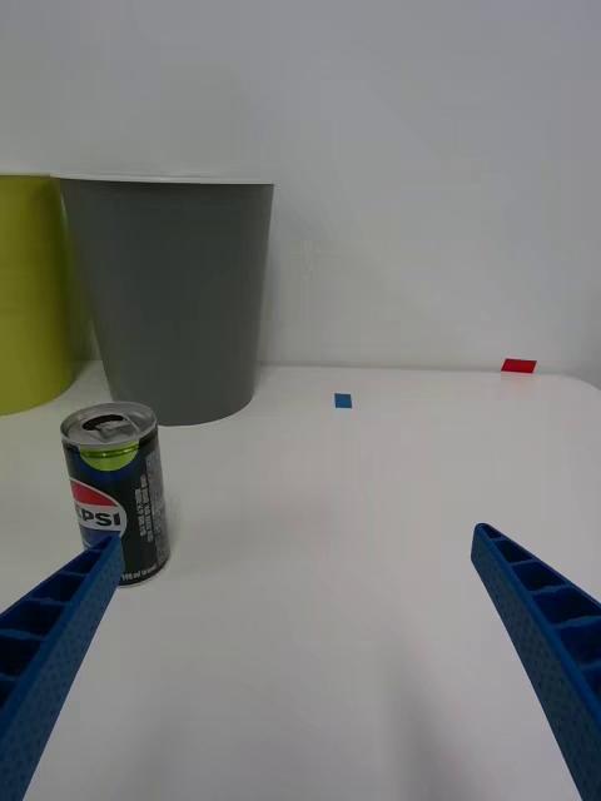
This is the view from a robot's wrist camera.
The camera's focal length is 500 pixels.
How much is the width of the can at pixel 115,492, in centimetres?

4.9 centimetres

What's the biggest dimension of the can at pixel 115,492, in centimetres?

11.3 centimetres

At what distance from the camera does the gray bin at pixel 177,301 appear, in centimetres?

42.9 centimetres

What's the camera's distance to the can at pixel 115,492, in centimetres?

27.0 centimetres

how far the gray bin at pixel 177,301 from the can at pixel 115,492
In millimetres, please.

211 millimetres

